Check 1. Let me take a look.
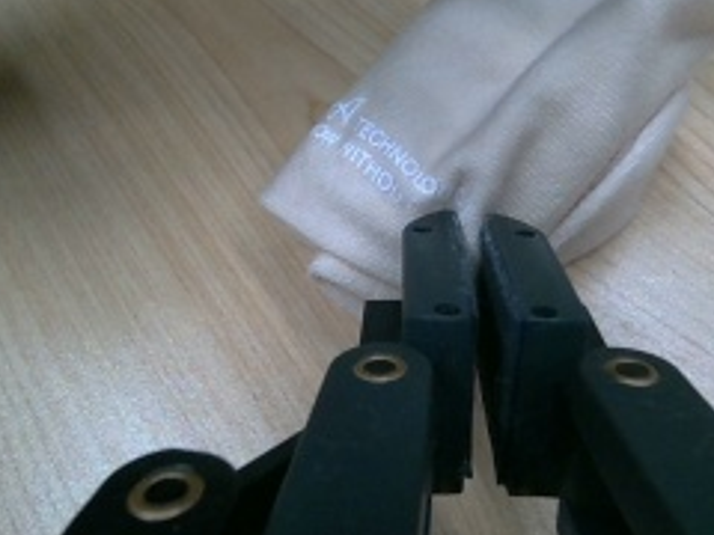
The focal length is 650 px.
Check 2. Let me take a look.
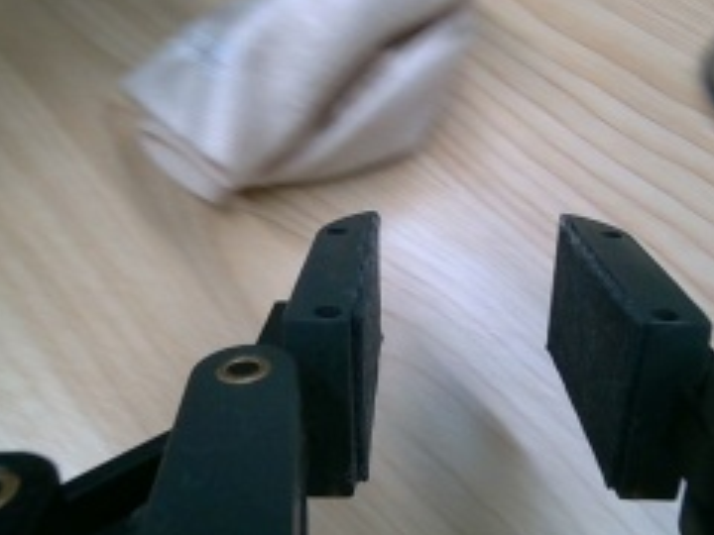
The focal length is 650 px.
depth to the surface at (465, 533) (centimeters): 11
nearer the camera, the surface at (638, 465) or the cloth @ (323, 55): surface at (638, 465)
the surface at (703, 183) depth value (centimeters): 15
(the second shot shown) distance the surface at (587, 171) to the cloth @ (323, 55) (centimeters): 7
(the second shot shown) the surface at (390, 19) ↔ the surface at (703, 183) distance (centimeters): 9
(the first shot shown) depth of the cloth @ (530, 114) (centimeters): 9
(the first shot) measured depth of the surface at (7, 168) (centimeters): 15
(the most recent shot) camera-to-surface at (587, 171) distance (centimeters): 15
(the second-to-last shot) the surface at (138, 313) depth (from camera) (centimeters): 13
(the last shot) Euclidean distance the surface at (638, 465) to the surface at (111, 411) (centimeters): 10
